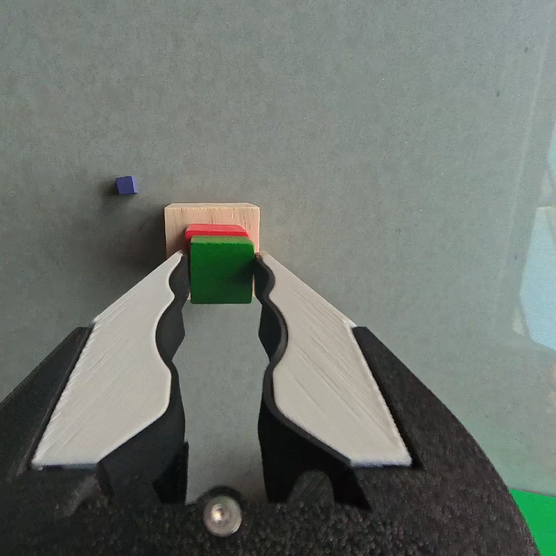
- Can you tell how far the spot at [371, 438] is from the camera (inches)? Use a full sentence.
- The range from the camera to the spot at [371, 438] is 2.7 inches.
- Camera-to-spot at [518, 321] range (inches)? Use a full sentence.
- The estimated depth of the spot at [518, 321] from the camera is 12.0 inches.
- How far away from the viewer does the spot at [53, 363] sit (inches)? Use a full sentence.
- The spot at [53, 363] lies at roughly 2.9 inches from the camera.
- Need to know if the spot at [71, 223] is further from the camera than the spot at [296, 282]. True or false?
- true
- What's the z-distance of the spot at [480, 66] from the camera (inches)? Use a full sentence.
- The spot at [480, 66] sits 9.7 inches from the camera.
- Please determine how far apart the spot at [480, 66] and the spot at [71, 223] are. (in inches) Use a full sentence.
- The spot at [71, 223] lies at a distance from the spot at [480, 66] of about 11.0 inches.
